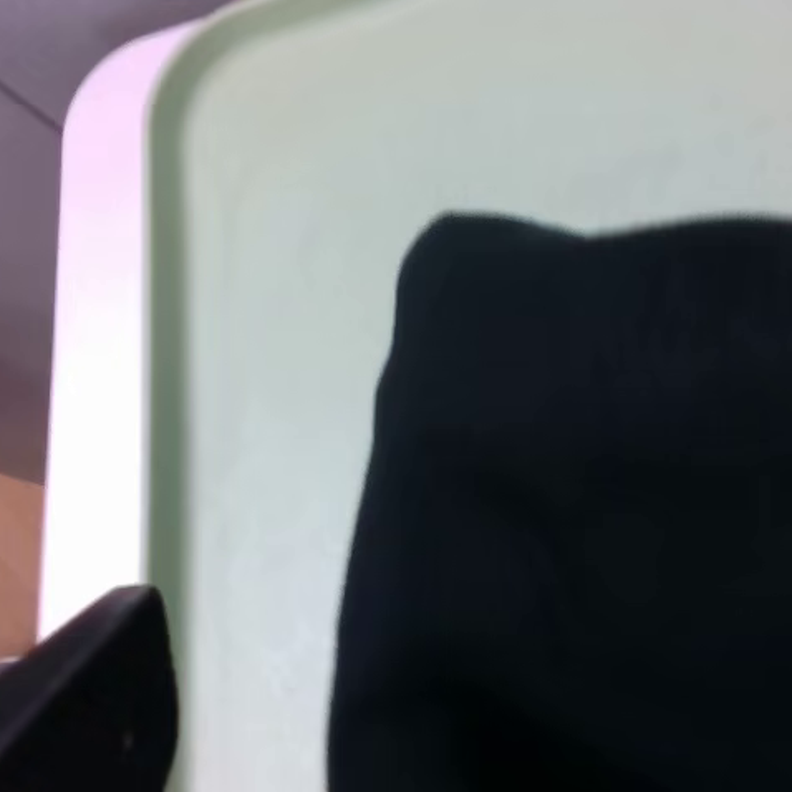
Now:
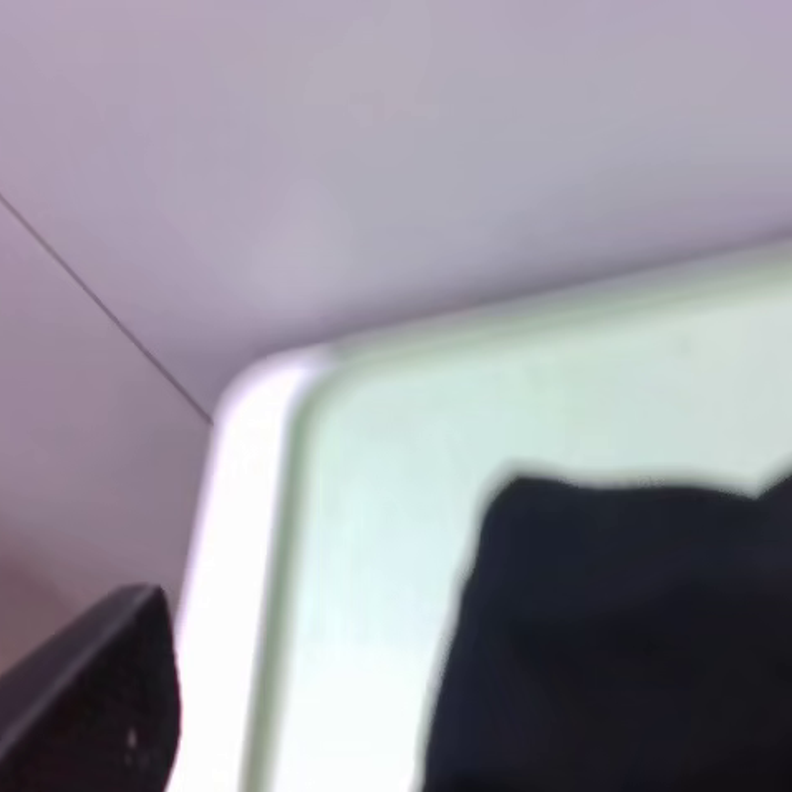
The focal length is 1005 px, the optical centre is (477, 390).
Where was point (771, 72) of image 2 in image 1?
out of view
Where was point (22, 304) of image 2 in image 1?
out of view
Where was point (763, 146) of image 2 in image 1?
out of view
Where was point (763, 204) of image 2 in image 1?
out of view
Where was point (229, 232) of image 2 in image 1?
out of view
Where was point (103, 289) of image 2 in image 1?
out of view
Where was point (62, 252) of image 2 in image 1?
out of view
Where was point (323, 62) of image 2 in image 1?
out of view
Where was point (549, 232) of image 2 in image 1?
out of view
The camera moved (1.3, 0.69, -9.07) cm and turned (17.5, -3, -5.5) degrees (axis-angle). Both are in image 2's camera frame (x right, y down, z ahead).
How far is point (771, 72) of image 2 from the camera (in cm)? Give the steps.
Same point in image 1: out of view, so can't triangulate
Depth by eye: about 34.7 cm
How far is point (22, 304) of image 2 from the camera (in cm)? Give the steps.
Same point in image 1: out of view, so can't triangulate
Depth by eye: about 46.9 cm
